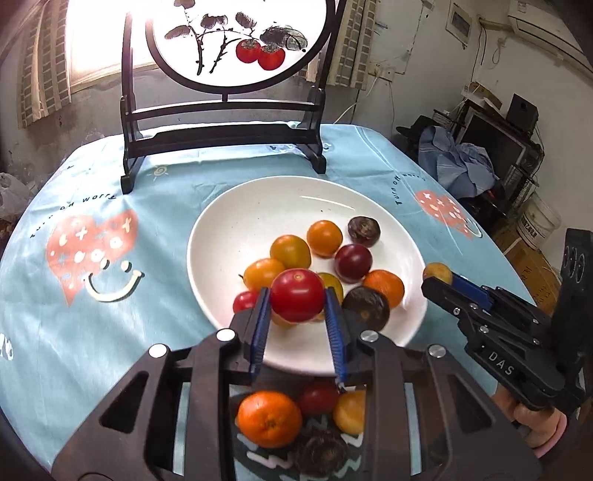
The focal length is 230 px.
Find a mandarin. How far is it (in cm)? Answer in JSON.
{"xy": [270, 419], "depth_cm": 11.0}
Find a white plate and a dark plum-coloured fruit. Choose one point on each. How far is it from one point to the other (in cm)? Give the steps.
White plate: at (237, 222), depth: about 26.1 cm
Dark plum-coloured fruit: at (353, 261), depth: about 21.6 cm
Offset across the image: about 13.1 cm
Depth offset = 26.1 - 21.6 = 4.5 cm
Straight-line distance = sqrt(offset across the image^2 + depth offset^2) = sqrt(13.1^2 + 4.5^2) = 13.9 cm
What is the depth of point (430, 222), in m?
0.34
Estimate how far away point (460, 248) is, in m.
0.31
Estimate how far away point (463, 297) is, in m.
0.13
